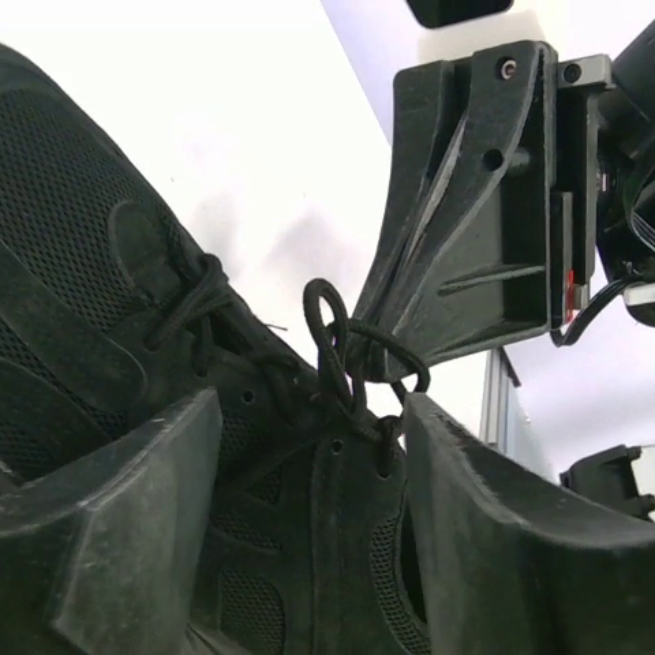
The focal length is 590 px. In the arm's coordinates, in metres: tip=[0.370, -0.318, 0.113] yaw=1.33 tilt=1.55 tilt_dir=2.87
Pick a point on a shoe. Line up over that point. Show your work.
Shoe: at (27, 307)
Spot straight below the gripper: (58, 483)
Offset right in the image ≈ -0.052 m
Offset up in the image ≈ 0.017 m
Image right, in the arm's axes = (cos(yaw), sin(yaw)) = (cos(1.33), sin(1.33)) = (0.238, 0.971)
Image up, in the arm's axes = (-sin(yaw), cos(yaw)) = (-0.971, 0.238)
Move = offset right · image right + offset up · image up = -0.052 · (0.238, 0.971) + 0.017 · (-0.971, 0.238) = (-0.029, -0.046) m
Target = tip + move = (0.370, -0.318) + (-0.029, -0.046) = (0.341, -0.364) m
Distance to move = √((-0.029)² + (-0.046)²) = 0.054 m
Already lined up (within 0.02 m)? 0.054 ≥ 0.02, so no
